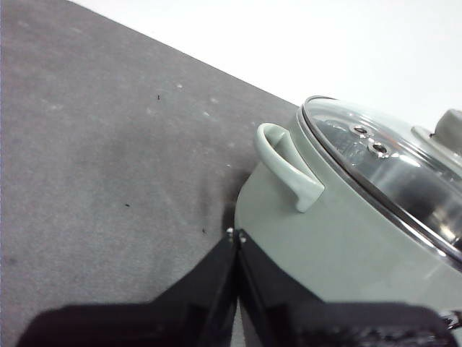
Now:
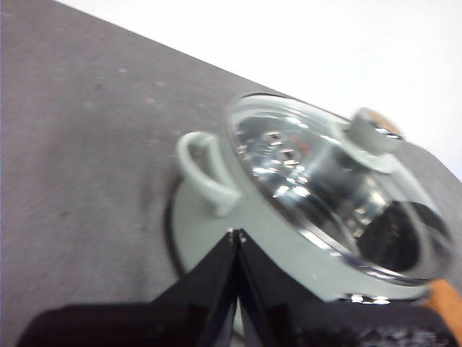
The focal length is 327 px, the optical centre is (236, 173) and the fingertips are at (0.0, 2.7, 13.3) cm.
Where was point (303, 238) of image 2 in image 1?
[406, 233]
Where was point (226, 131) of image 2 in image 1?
[304, 124]
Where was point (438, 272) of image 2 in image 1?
out of view
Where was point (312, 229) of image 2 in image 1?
[413, 225]
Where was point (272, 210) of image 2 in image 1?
[370, 202]
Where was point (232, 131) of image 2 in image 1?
[311, 123]
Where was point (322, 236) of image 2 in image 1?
[424, 233]
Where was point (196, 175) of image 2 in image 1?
[279, 160]
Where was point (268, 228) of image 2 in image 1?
[361, 223]
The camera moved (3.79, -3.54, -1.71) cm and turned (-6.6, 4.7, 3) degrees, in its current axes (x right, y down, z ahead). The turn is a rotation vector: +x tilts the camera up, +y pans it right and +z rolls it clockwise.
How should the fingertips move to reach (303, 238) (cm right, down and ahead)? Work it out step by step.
In image 1: (406, 233)
Lens distortion: small
Without the rotation = (406, 233) rotated by (6.6, -4.7, -3) degrees = (373, 185)
Disparity in x = 373 - 303 = 70 px
Pixels from centre = 373 - 236 = 137 px
Depth = (focal length * move right - pixels from centre * move ahead) / disparity = (327 * 3.79 - 137 * (-1.71)) / 70 = (1239.33 - (-234.27)) / 70 = 1473.6 / 70 = 21.1 cm
Right of the camera = (x - centre x) * depth / focal length = (303 - 236) * 21.1 / 327 = 4.3 cm
Down from the camera = (y - centre y) * depth / focal length = (238 - 173) * 21.1 / 327 = 4.2 cm
From the fingertips = (right, down, depth) - fingertips = (4.3, 4.2, 21.1) - (0.0, 2.7, 13.3) = (4.3, 1.5, 7.8) cm
Would the fingertips close on that exact spot? no
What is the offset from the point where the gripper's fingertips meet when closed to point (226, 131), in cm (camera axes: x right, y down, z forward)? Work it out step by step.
In image 1: (304, 124)
Lens distortion: small
Without the rotation = (304, 124) rotated by (6.6, -4.7, -3) degrees = (274, 83)
Disparity in x = 274 - 226 = 48 px
Pixels from centre = 274 - 236 = 38 px
Depth = (focal length * move right - pixels from centre * move ahead) / disparity = (327 * 3.79 - 38 * (-1.71)) / 48 = (1239.33 - (-64.98)) / 48 = 1304.31 / 48 = 27.2 cm
Right of the camera = (x - centre x) * depth / focal length = (226 - 236) * 27.2 / 327 = -0.8 cm
Down from the camera = (y - centre y) * depth / focal length = (131 - 173) * 27.2 / 327 = -3.5 cm
From the fingertips = (right, down, depth) - fingertips = (-0.8, -3.5, 27.2) - (0.0, 2.7, 13.3) = (-0.8, -6.2, 13.9) cm
Would the fingertips close on that exact spot? no
